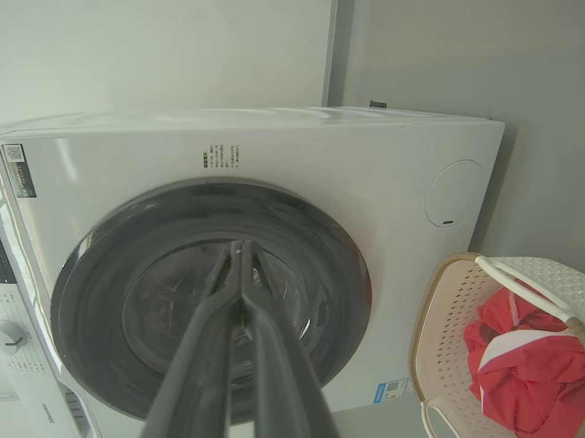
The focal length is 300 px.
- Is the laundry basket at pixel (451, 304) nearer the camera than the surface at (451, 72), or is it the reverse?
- the laundry basket at pixel (451, 304)
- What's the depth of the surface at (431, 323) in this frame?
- 50.2 cm
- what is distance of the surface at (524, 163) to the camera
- 51.5 cm
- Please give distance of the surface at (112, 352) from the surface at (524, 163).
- 72.6 cm
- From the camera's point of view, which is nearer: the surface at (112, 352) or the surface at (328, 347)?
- the surface at (112, 352)
